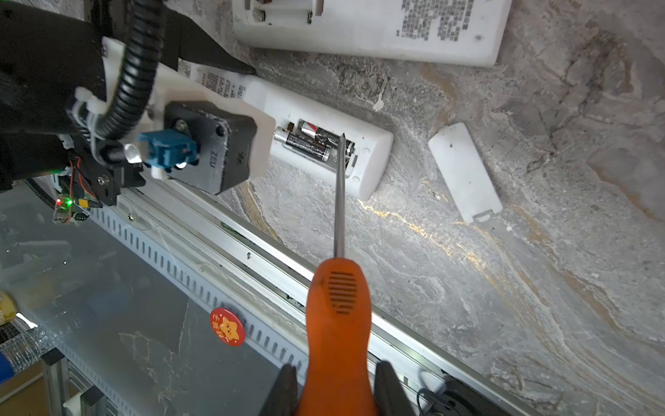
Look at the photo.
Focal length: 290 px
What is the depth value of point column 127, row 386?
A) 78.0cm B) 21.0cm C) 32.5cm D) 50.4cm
D
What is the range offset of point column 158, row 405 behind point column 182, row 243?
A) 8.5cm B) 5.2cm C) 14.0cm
C
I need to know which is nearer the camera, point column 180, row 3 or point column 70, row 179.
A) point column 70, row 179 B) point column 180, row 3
B
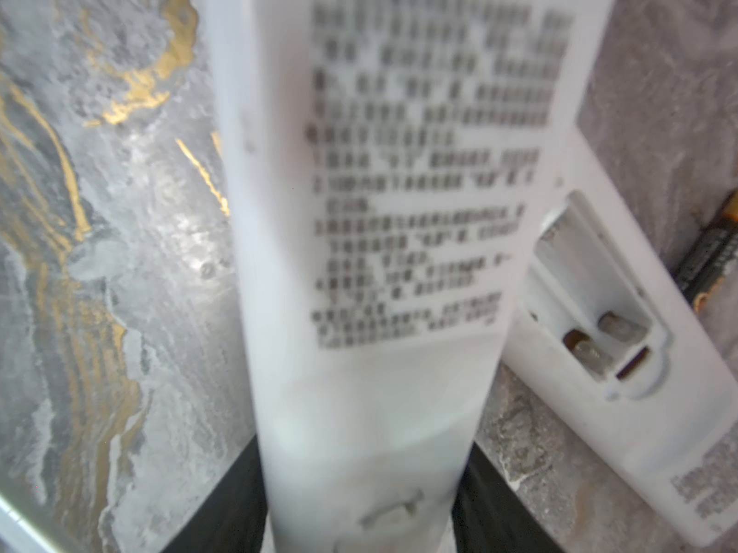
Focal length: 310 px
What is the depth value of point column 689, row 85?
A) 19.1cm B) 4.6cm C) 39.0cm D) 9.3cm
D
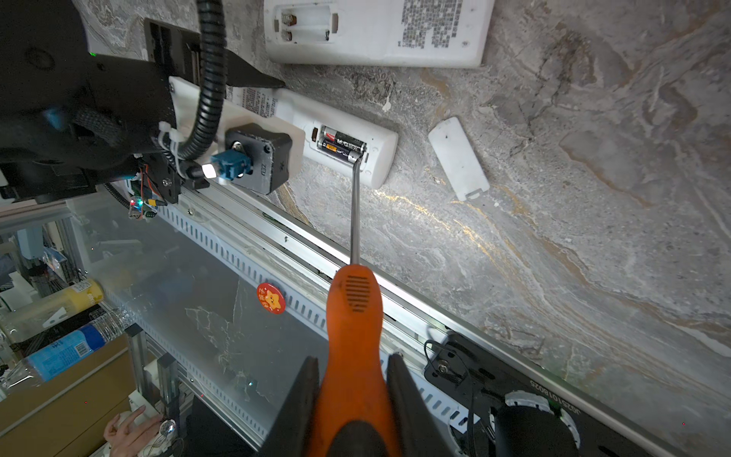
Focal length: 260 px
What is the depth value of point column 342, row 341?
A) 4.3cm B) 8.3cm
B
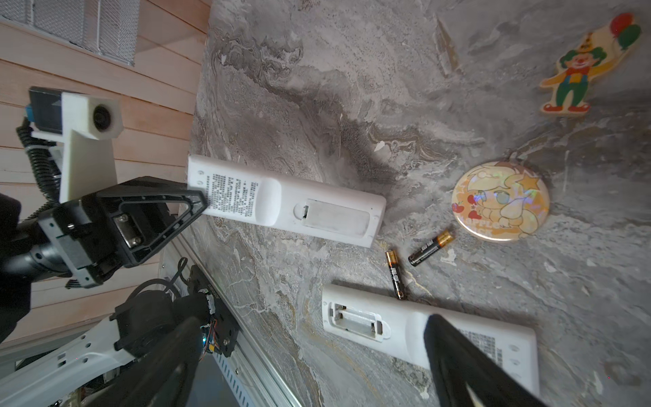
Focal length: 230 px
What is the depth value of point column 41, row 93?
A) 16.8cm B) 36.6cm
A
